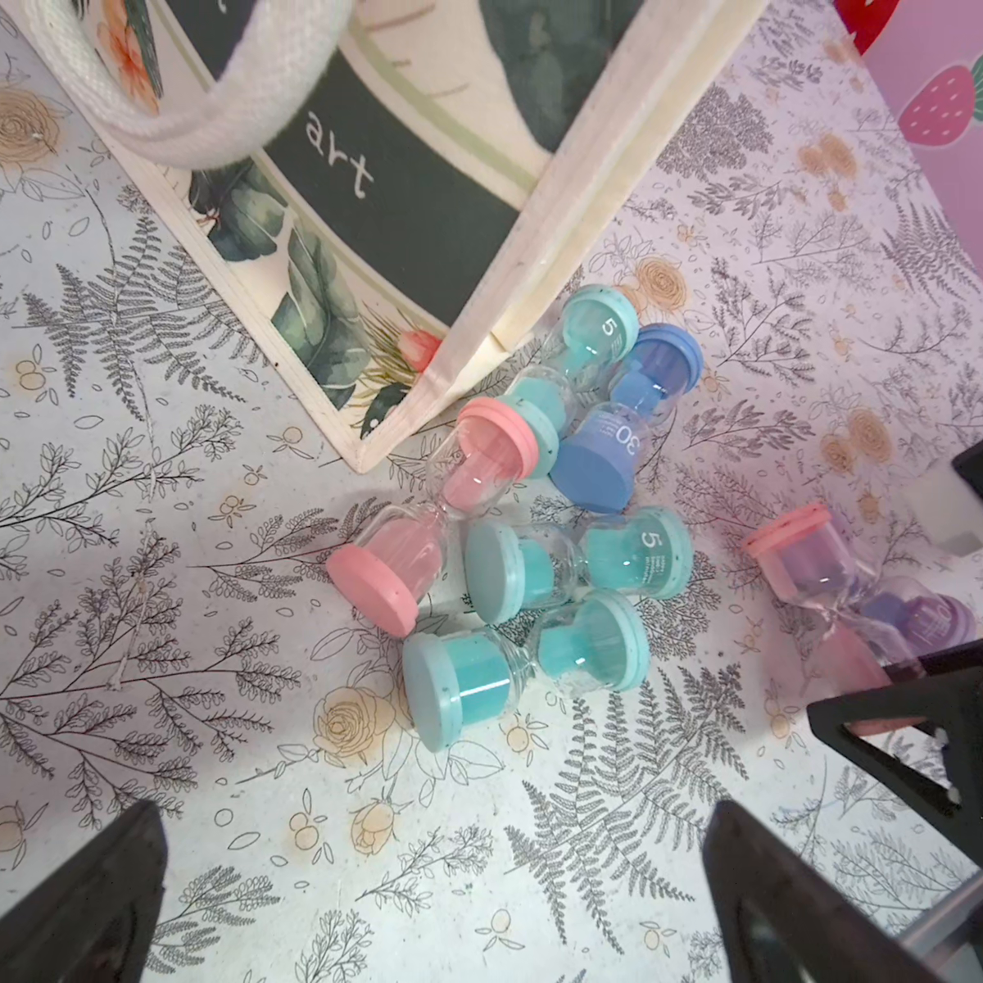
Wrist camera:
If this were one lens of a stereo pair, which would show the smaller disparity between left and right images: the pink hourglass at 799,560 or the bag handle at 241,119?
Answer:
The pink hourglass
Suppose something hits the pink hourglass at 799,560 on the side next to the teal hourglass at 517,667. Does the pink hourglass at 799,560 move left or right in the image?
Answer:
Right
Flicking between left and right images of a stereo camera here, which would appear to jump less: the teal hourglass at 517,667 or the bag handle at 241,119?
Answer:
The teal hourglass
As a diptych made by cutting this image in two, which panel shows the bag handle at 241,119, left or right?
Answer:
Left
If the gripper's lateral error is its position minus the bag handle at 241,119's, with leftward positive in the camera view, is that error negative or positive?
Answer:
Negative
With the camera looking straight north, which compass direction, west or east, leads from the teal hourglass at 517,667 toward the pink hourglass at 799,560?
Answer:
East
